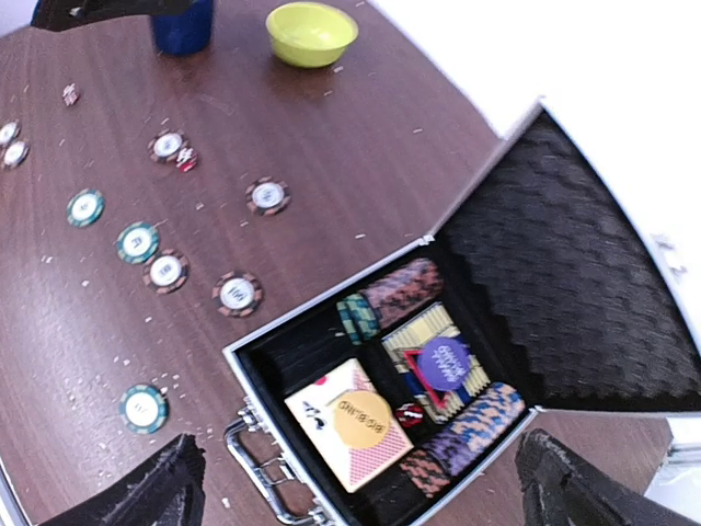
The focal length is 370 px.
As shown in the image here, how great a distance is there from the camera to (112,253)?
0.291m

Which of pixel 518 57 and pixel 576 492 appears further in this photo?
pixel 518 57

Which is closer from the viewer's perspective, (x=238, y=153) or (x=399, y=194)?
(x=238, y=153)

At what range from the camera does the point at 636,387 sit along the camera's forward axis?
7.79 inches

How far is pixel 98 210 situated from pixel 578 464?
39.3cm

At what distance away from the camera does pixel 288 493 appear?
259 mm

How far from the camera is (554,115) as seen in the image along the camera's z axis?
0.518 feet

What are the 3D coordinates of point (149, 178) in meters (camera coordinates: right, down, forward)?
(-0.209, -0.083, 0.329)

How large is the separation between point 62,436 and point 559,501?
343mm

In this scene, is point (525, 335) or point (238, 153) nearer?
point (525, 335)

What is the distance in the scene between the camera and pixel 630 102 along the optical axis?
0.324m

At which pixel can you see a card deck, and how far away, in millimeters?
(363, 466), 261 millimeters

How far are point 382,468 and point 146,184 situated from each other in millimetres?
339

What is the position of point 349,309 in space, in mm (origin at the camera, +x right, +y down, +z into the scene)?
(-5, 39, 295)

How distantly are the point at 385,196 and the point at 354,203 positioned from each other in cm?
3.7

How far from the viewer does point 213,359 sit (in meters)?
0.286

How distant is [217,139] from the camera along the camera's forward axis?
0.367 metres

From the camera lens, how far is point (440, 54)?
1.712ft
